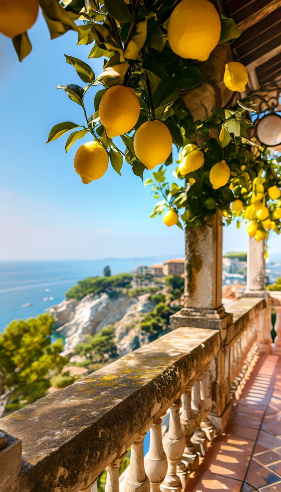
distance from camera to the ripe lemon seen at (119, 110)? 551 mm
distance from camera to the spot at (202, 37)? 532 mm
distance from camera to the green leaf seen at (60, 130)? 651 mm
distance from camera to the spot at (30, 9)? 463 mm
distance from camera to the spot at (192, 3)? 533 mm
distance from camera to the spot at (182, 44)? 537 mm
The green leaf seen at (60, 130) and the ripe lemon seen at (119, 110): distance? 148 mm
